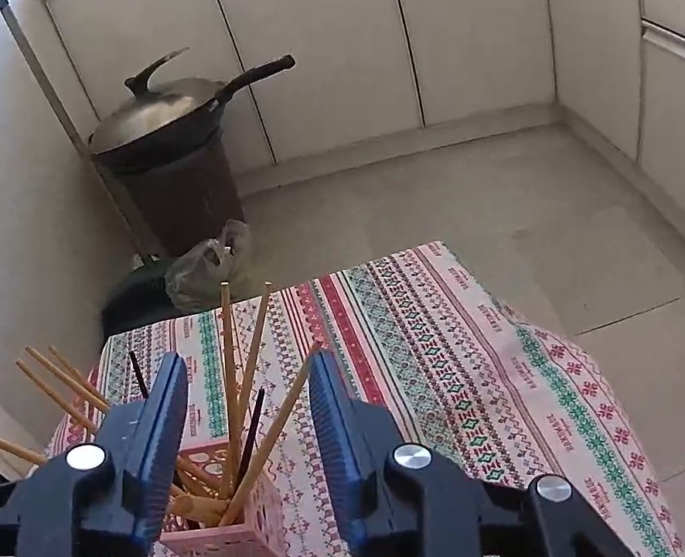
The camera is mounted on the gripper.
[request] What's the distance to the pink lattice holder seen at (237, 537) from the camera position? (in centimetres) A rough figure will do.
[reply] 27cm
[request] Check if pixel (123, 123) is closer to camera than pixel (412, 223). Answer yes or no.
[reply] yes
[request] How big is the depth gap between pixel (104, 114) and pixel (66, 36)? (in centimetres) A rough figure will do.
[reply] 15cm
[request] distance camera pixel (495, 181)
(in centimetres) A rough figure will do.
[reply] 111cm
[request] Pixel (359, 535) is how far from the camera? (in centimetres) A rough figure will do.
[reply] 7cm
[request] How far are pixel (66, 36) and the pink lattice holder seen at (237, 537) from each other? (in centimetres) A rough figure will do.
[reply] 112cm
